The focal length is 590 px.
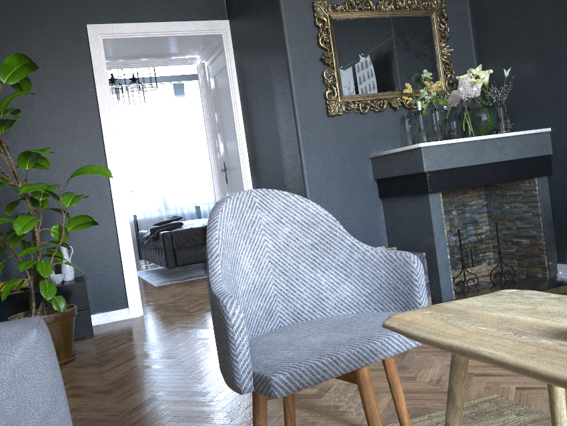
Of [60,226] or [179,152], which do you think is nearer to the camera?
[60,226]

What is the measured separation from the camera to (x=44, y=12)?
4.42m

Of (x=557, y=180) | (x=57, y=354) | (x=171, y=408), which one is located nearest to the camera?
(x=171, y=408)

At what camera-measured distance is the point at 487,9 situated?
424 centimetres

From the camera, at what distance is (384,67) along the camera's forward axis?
412 cm

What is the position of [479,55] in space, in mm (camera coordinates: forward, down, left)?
(4377, -1156, -1439)

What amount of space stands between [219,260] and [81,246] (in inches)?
129

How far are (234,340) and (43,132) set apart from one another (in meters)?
3.64

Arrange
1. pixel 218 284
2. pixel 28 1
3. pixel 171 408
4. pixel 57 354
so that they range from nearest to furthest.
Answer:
pixel 218 284 < pixel 171 408 < pixel 57 354 < pixel 28 1

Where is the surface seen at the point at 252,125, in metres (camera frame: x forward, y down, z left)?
(4.72, -0.70, 0.25)

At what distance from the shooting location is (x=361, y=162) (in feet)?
13.3

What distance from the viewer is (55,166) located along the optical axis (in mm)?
4418

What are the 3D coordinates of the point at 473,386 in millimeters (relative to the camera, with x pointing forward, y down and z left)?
(2147, 627, -687)

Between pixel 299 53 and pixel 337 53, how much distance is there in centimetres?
27

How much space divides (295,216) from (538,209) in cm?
270

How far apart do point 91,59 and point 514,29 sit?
3.08 meters

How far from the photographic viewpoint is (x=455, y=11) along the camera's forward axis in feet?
14.3

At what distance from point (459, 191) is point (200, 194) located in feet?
18.9

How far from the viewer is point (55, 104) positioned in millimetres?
4428

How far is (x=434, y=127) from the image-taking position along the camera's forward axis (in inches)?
159

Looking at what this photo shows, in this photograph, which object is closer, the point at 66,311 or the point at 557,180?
the point at 66,311

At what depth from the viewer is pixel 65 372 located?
3.16 m

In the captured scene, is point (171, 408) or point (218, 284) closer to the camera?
point (218, 284)
